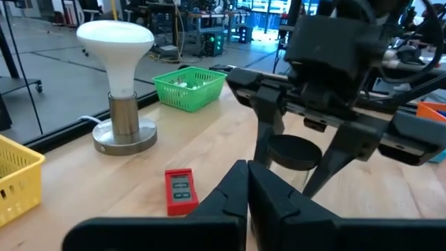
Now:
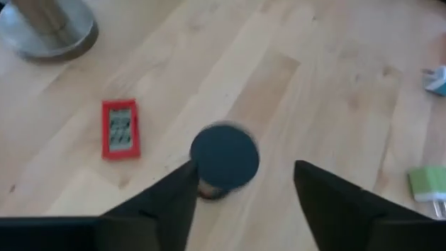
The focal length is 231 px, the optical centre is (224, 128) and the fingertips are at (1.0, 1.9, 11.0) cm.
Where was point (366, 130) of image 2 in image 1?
[388, 187]
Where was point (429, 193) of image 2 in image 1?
out of view
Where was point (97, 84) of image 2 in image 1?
[157, 166]
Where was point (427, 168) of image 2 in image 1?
out of view
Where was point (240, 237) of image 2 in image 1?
out of view
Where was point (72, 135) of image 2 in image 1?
[138, 198]
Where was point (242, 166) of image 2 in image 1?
[307, 155]
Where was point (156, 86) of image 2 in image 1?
[203, 165]
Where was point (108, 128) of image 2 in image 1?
[170, 187]
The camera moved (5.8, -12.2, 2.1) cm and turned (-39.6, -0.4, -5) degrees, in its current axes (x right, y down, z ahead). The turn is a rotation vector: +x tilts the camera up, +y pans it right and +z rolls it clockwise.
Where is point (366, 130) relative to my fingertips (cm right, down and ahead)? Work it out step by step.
In image 1: (388, 187)
Lens distortion: small
Without the rotation = (388, 187) rotated by (39.6, 0.4, 5) degrees = (400, 35)
Parallax in y = 35 - 130 = -95 px
Pixels from centre = 35 - 128 = -93 px
Depth = (focal length · move down - pixels from centre · move ahead) / parallax = (231 · (-12.2) - (-93) · 2.1) / (-95) = (-2818.2 - (-195.3)) / (-95) = -2622.9 / (-95) = 27.6 cm
Right of the camera ≈ 17.2 cm
Down from the camera ≈ 0.3 cm
Offset = (right, down, depth) - fingertips = (17.2, 0.3, 27.6) - (1.0, 1.9, 11.0) = (16.2, -1.6, 16.6) cm
Would closing now pinch that exact spot? no
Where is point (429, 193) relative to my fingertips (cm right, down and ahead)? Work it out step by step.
In image 1: out of view, so can't triangulate
Depth ≈ 23.7 cm
Right of the camera ≈ 21.4 cm
Down from the camera ≈ 6.8 cm
Offset = (right, down, depth) - fingertips = (21.4, 6.8, 23.7) - (1.0, 1.9, 11.0) = (20.4, 4.9, 12.7) cm
Would closing now pinch that exact spot? no
